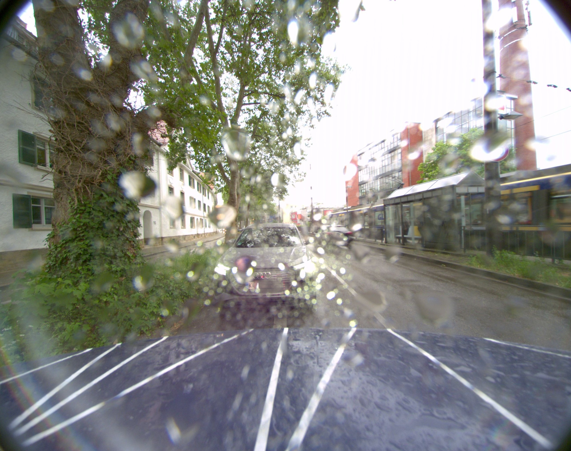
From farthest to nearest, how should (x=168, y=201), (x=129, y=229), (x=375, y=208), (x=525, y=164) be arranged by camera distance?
(x=525, y=164) > (x=168, y=201) > (x=375, y=208) > (x=129, y=229)

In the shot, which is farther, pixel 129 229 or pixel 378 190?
pixel 378 190

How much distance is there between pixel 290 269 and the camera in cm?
333

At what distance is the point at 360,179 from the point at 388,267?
4274cm

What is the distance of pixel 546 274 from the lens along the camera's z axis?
5010 mm

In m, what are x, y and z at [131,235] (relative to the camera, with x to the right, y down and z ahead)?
(-2.78, 0.14, 3.59)

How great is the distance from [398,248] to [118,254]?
36.8ft

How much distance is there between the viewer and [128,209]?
354cm

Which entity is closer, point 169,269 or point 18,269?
point 169,269

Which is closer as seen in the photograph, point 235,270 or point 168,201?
point 235,270

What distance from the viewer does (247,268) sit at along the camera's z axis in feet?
11.0

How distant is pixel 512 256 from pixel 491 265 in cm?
99

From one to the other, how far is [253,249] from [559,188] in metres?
10.4

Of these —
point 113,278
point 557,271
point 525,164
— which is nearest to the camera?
point 113,278

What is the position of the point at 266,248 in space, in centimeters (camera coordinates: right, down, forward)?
(-56, 58, 558)

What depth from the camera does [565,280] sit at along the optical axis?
4.45 metres

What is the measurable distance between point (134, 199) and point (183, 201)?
2475 centimetres

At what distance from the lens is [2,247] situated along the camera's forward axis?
8439 mm

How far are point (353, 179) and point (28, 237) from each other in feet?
162

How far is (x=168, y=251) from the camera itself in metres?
16.1

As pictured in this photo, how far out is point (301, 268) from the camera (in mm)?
3335

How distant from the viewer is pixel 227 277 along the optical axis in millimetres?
3172

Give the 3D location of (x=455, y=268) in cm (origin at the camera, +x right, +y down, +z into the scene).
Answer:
(532, 130, 632)
